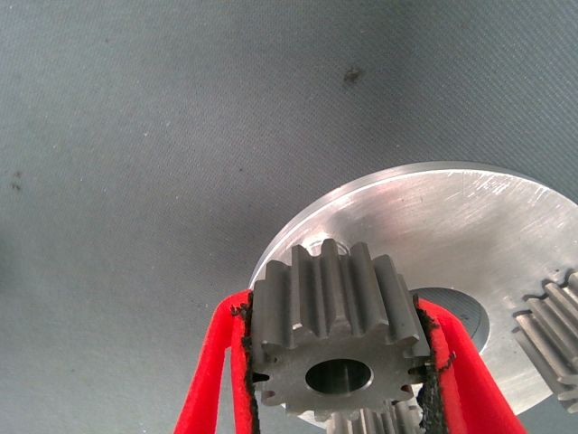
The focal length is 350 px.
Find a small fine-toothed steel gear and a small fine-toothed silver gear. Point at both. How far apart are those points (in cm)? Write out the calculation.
Small fine-toothed steel gear: pixel (340, 341), depth ≈ 7.4 cm
Small fine-toothed silver gear: pixel (546, 334), depth ≈ 11.6 cm
Offset in the image plane ≈ 7.6 cm
Depth offset = 11.6 − 7.4 = 4.2 cm
Straight-line distance = √(offset in the image plane² + depth offset²) = √(7.6² + 4.2²) = 8.7 cm
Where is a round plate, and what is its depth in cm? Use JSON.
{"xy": [484, 232], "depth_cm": 11.1}
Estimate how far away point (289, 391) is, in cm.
8.3
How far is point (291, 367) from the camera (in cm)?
7.8
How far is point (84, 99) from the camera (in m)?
0.10
